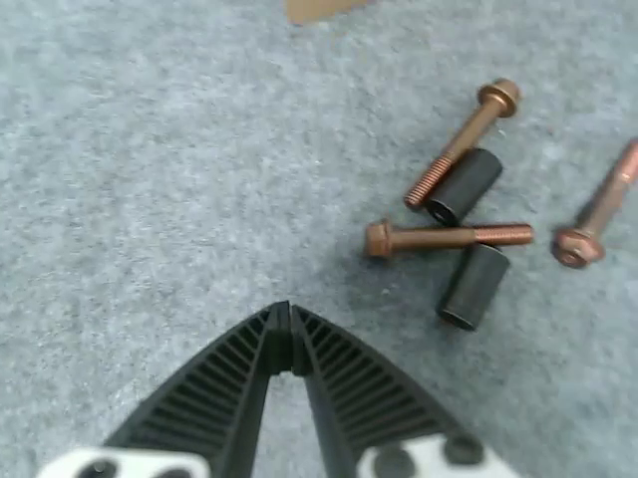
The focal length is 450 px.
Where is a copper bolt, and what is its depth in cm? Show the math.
Pixel: (499, 97)
Endpoints: (420, 176), (515, 83)
Apparent size = √((515 - 420)² + (176 - 83)²) = 133 px
True size ≈ 5.9 cm
Distance from the camera = focal length × true size / apparent size = 450 × 5.9 / 133 = 20.0 cm
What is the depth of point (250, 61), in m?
0.236
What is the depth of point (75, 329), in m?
0.202
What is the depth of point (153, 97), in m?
0.231
